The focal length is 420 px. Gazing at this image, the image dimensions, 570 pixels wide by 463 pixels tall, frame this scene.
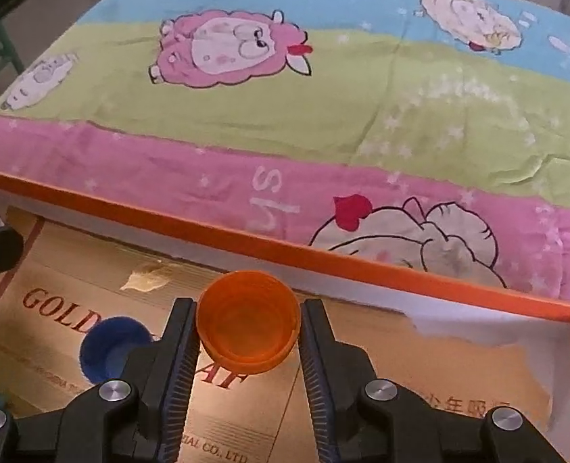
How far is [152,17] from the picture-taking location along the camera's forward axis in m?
0.310

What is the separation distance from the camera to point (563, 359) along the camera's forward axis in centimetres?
13.3

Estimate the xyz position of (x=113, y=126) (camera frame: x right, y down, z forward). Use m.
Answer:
(-0.104, -0.063, 0.234)

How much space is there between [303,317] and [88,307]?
107 mm

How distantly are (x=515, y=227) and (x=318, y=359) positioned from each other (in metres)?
0.144

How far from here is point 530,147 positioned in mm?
211

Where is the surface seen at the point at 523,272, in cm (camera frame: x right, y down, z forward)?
(11.0, 2.1, 17.0)

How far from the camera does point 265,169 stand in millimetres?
209

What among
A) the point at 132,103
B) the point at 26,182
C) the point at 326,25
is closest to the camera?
the point at 26,182

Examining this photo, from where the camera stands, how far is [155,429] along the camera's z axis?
67 mm

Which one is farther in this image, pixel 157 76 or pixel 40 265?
pixel 157 76

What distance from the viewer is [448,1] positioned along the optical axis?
302 millimetres

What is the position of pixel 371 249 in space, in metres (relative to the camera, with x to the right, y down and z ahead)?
(0.038, 0.008, 0.180)

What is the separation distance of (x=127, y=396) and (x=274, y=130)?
17.8 cm

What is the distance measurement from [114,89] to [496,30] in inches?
11.74

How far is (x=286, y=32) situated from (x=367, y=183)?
0.488ft

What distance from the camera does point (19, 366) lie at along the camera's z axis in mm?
150

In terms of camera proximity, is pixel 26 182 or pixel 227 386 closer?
pixel 227 386

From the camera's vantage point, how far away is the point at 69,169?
0.707 ft

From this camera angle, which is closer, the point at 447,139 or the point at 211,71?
the point at 447,139

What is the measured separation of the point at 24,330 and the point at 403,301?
0.164 m

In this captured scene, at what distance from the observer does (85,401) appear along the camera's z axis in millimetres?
68

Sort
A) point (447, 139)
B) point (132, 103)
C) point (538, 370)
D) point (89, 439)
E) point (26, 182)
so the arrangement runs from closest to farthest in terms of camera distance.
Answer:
1. point (89, 439)
2. point (538, 370)
3. point (26, 182)
4. point (447, 139)
5. point (132, 103)
